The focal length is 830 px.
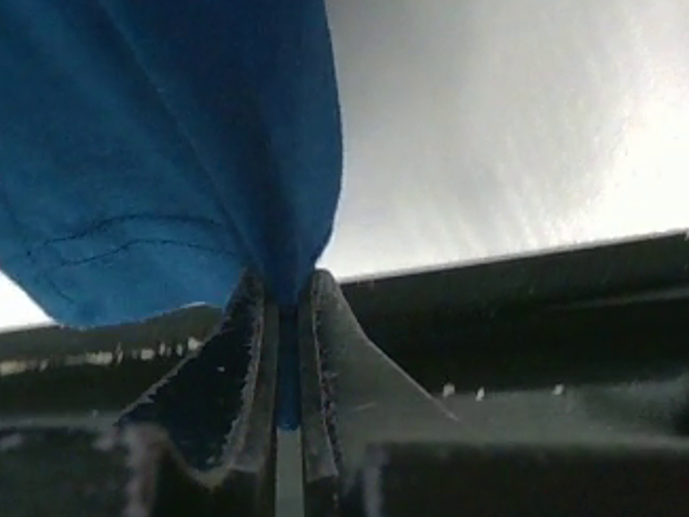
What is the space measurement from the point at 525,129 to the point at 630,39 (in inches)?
0.91

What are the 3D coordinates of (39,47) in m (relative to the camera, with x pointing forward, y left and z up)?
(0.149, 0.057, 0.040)

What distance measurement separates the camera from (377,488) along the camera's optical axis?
3.6cm

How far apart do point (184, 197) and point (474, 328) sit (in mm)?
66

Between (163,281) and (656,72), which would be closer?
(656,72)

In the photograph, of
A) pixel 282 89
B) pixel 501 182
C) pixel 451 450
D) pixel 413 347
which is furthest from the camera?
pixel 413 347

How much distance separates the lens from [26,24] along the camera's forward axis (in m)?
0.147

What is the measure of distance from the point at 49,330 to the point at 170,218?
0.090 m

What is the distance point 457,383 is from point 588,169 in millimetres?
61

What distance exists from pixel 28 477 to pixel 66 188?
142mm

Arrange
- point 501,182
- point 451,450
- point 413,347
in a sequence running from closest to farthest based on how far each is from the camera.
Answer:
point 451,450
point 501,182
point 413,347

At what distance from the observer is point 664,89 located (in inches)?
5.06

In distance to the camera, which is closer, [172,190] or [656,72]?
[656,72]

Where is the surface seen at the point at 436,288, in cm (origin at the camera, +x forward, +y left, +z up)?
(17.3, -1.8, -0.6)

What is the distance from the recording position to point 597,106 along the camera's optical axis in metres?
0.134

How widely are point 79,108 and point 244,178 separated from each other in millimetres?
44

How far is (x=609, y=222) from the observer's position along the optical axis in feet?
0.485

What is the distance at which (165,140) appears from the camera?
15.1 centimetres

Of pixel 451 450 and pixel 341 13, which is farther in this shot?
pixel 341 13

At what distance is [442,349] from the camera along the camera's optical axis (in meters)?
0.183

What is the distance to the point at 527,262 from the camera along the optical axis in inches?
6.35

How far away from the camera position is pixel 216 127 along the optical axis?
0.426 ft

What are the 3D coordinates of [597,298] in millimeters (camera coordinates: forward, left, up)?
(166, -49, -7)
